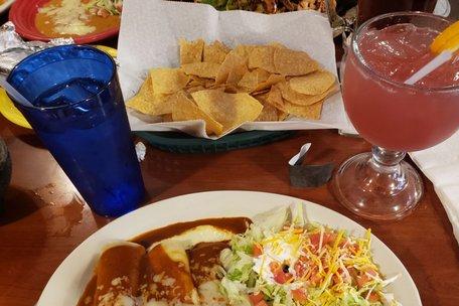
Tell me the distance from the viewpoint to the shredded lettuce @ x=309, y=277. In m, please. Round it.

0.54 meters

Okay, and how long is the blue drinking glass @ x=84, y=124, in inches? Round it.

6 inches

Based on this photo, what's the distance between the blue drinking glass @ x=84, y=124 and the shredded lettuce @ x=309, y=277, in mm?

204 millimeters

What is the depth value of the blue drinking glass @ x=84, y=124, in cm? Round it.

53 centimeters

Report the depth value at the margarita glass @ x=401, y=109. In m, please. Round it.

0.53 meters

